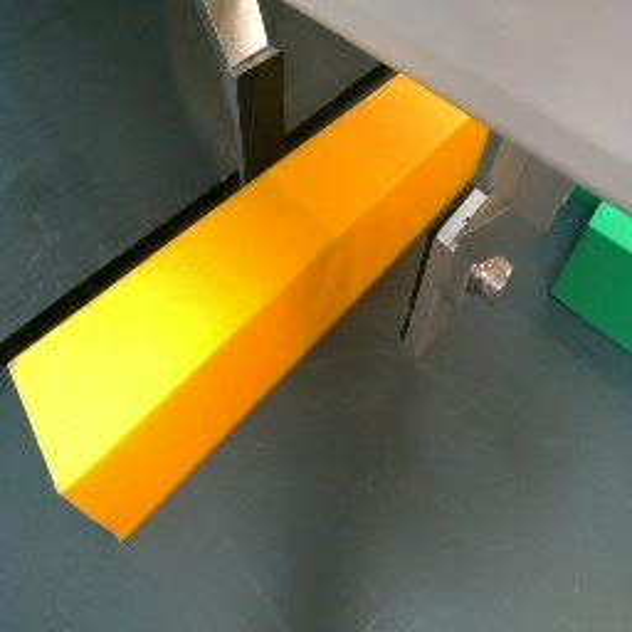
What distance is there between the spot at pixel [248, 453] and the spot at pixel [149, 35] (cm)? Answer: 13.9
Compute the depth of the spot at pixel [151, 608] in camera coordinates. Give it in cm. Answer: 11.0
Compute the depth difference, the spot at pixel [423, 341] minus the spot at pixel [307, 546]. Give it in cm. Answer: 2.0
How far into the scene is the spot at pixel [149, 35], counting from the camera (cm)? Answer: 16.5
